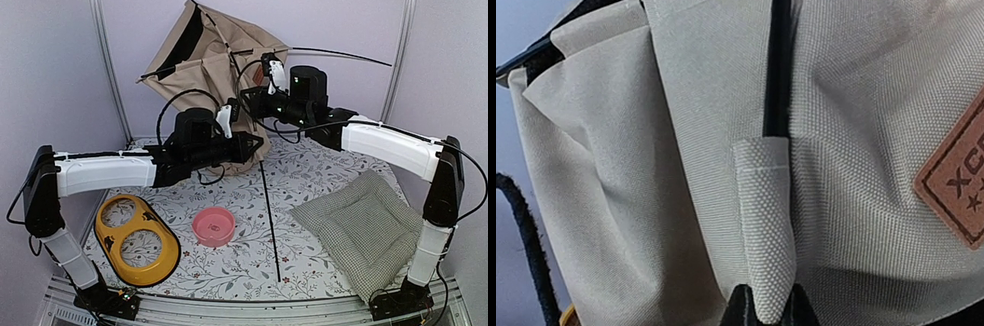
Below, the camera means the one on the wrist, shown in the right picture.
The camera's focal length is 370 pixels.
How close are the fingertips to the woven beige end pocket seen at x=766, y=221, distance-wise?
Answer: about 2.7 cm
